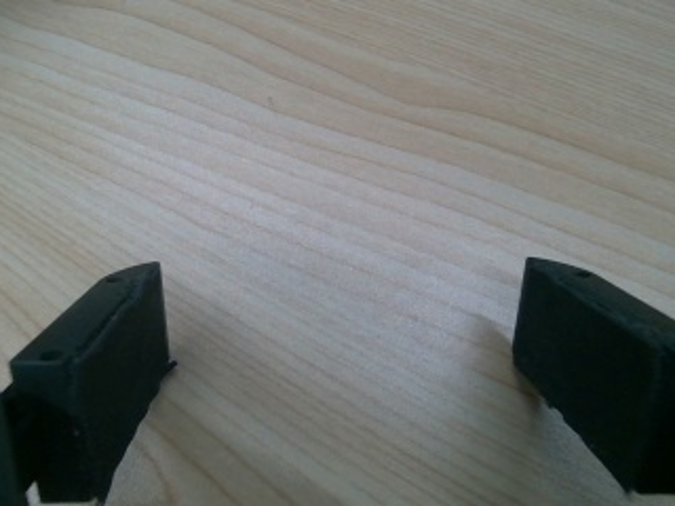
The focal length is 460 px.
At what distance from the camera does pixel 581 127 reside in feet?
0.468

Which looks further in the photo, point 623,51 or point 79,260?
point 623,51

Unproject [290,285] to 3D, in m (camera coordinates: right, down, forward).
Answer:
(-0.012, 0.008, 0.111)

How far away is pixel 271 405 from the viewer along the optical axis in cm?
9.7

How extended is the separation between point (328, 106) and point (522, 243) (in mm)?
69

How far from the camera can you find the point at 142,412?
0.243 ft

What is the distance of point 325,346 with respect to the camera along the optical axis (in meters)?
0.105

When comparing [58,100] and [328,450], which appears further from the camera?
[58,100]

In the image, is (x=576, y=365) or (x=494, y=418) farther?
(x=494, y=418)

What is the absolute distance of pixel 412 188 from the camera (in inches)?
5.01

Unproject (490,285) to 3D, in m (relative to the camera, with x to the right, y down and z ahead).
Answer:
(0.037, 0.008, 0.115)

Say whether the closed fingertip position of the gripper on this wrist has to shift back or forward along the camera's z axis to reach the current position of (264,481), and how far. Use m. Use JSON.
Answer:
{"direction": "back", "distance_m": 0.022}

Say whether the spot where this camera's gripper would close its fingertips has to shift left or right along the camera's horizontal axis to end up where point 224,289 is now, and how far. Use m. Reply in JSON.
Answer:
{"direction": "left", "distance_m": 0.028}

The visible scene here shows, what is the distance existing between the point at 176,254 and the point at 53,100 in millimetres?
71

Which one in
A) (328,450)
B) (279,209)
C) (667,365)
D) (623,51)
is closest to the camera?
(667,365)

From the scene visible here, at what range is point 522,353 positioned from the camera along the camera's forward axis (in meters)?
0.100

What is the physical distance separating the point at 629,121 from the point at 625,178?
23mm

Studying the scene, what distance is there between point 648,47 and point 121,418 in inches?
7.61

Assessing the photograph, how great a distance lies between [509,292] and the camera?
11.4cm

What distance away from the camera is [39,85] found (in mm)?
138

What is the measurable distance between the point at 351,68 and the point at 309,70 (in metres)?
0.014

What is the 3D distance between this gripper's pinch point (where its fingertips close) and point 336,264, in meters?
0.004

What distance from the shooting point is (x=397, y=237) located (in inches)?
4.70

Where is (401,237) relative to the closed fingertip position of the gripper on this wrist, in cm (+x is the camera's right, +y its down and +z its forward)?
(1.6, -1.1, 0.7)

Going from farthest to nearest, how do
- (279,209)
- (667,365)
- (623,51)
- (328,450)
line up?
(623,51) > (279,209) > (328,450) > (667,365)

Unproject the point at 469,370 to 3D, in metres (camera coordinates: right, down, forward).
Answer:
(0.029, 0.026, 0.105)
